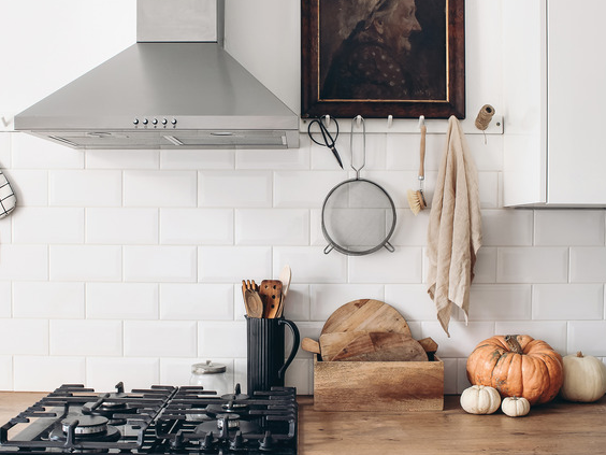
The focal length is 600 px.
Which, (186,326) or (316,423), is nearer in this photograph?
(316,423)

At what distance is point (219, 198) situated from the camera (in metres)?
1.78

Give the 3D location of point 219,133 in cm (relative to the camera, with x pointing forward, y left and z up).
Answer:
(144, 20, 22)

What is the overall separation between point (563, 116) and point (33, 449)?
1431 mm

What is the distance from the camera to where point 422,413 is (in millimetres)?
1582

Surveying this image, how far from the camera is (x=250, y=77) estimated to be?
1481mm

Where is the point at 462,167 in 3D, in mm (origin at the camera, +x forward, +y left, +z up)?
(1689, -441, 167)

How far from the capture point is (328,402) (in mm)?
1588

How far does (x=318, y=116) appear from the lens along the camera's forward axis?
1763 mm

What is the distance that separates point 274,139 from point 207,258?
42cm

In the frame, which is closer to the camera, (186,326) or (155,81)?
(155,81)

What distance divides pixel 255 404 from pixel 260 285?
0.34 metres

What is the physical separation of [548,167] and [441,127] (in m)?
0.38

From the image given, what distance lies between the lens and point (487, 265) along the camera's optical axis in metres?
1.80

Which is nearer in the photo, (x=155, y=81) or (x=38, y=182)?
(x=155, y=81)

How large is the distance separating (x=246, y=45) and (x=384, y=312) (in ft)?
2.89

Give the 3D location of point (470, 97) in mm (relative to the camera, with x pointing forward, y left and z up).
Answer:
(1806, -493, 385)

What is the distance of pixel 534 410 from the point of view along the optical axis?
5.27 feet

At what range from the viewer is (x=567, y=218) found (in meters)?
1.81

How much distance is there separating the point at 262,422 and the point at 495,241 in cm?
87

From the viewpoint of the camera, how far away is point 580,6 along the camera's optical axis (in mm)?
1486
